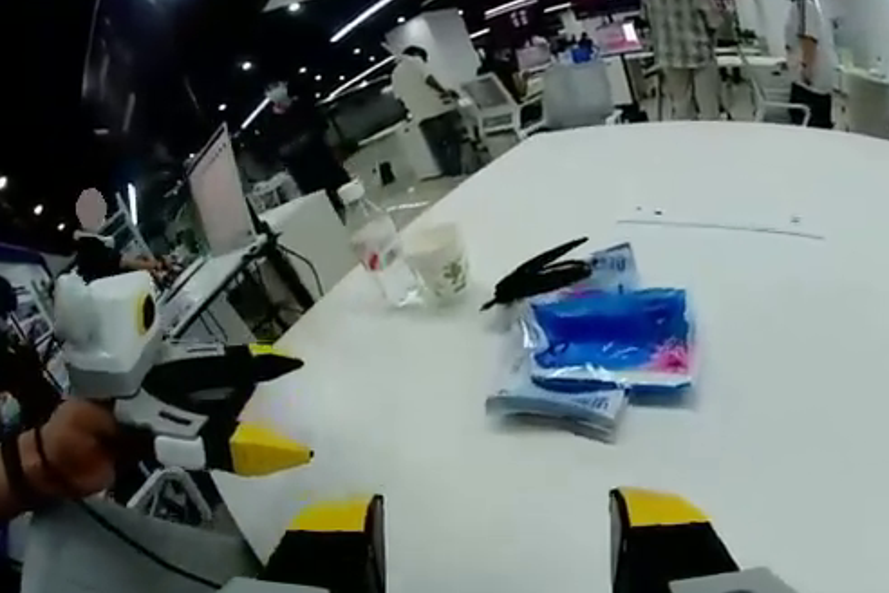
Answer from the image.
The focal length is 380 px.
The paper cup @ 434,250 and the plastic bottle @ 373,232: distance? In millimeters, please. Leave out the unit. 90
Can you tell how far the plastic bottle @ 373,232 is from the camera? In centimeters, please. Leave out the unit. 44.0
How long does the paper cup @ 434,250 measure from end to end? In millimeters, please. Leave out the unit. 91
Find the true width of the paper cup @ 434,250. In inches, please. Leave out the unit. 2.4
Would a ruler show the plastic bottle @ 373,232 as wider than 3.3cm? Yes
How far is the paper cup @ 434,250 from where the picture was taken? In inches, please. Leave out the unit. 16.4
